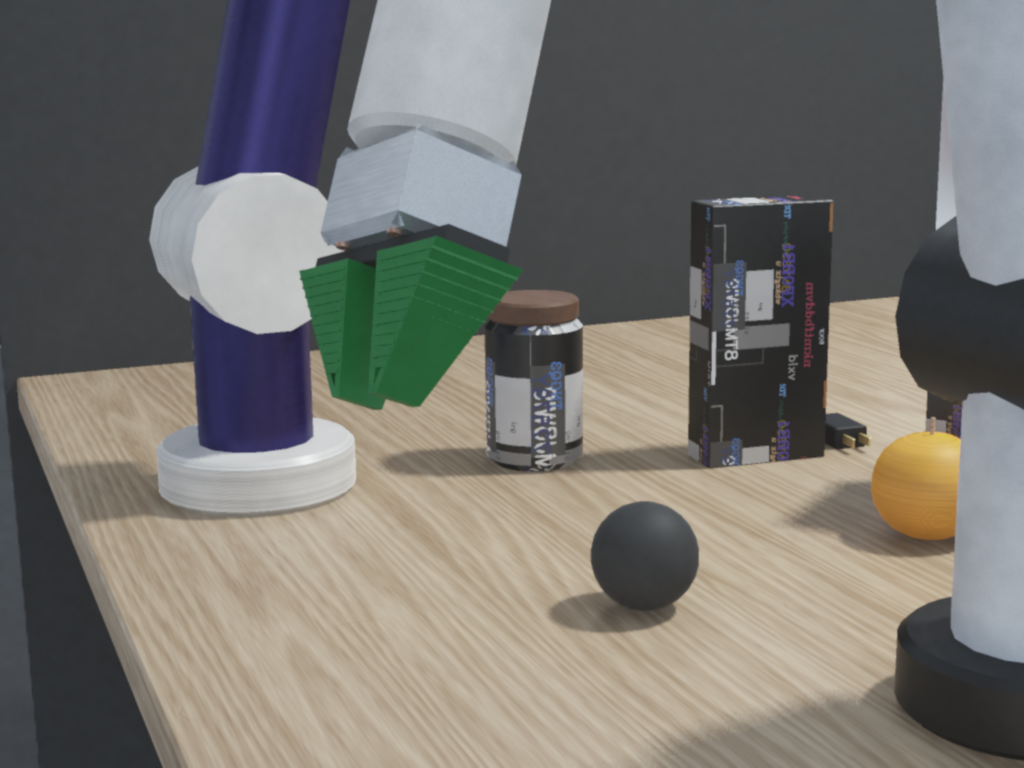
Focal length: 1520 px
the jar at x=534, y=381 depth from viewpoint = 1029 millimetres
camera depth of the ball at x=644, y=555 = 767 millimetres
farthest of point x=65, y=755 and the box at x=759, y=329 = point x=65, y=755
depth of the plug at x=845, y=432 = 1092 millimetres
farther target (point x=155, y=577, point x=670, y=365) = point x=670, y=365
